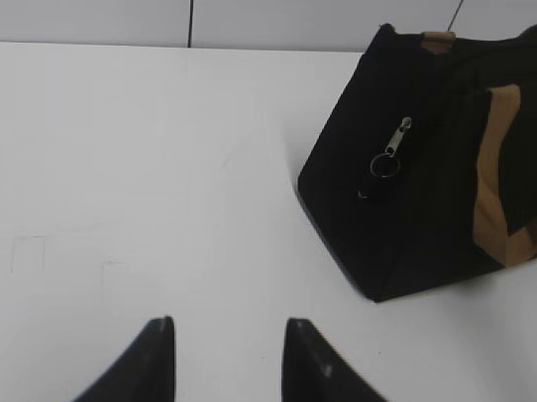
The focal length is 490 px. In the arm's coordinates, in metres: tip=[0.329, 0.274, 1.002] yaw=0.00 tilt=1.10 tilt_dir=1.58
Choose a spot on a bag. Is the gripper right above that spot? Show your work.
Bag: pixel (418, 198)
Spot straight below the gripper: below the image
Offset right in the image ~ 0.141 m
Offset up in the image ~ 0.201 m
Image right, in the arm's axes = (cos(yaw), sin(yaw)) = (cos(0.00), sin(0.00)) = (1.000, 0.000)
Image up, in the arm's axes = (-sin(yaw), cos(yaw)) = (0.000, 1.000)
Move = offset right * image right + offset up * image up = 0.141 * (1.000, 0.000) + 0.201 * (0.000, 1.000) = (0.141, 0.201) m
New position = tip + move = (0.329, 0.274) + (0.141, 0.201) = (0.470, 0.475) m
Length of the move = sqrt(0.141**2 + 0.201**2) = 0.246 m
Lined up (within 0.02 m)? 0.246 >= 0.02, so no
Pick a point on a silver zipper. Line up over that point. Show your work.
Silver zipper: pixel (393, 144)
Spot straight below the gripper: below the image
Offset right in the image ~ 0.128 m
Offset up in the image ~ 0.241 m
Image right, in the arm's axes = (cos(yaw), sin(yaw)) = (cos(0.00), sin(0.00)) = (1.000, 0.000)
Image up, in the arm's axes = (-sin(yaw), cos(yaw)) = (0.000, 1.000)
Move = offset right * image right + offset up * image up = 0.128 * (1.000, 0.000) + 0.241 * (0.000, 1.000) = (0.128, 0.241) m
New position = tip + move = (0.329, 0.274) + (0.128, 0.241) = (0.457, 0.515) m
Length of the move = sqrt(0.128**2 + 0.241**2) = 0.273 m
Lined up already (within 0.02 m)? 0.273 >= 0.02, so no
